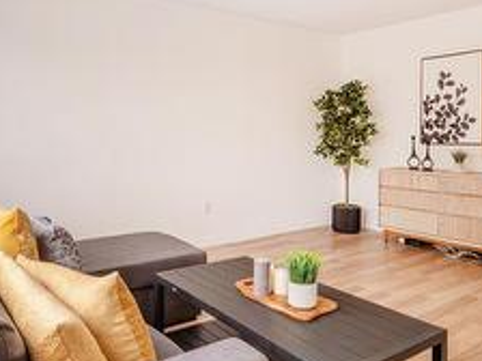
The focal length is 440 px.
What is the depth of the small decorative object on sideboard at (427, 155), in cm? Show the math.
Endpoints: (427, 140), (427, 171)
Real size ≈ 33.2 cm
Size in pixels = 171 − 140 = 31 px
Distance from the camera = focal length × real size ÷ size in pixels = 440 × 33.2 ÷ 31 = 471.2 cm
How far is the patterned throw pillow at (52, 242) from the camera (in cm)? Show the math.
Endpoints: (31, 216), (79, 269)
Real size ≈ 32.8 cm
Size in pixels = √((79 − 31)² + (269 − 216)²) = 72 px
Distance from the camera = focal length × real size ÷ size in pixels = 440 × 32.8 ÷ 72 = 200.4 cm
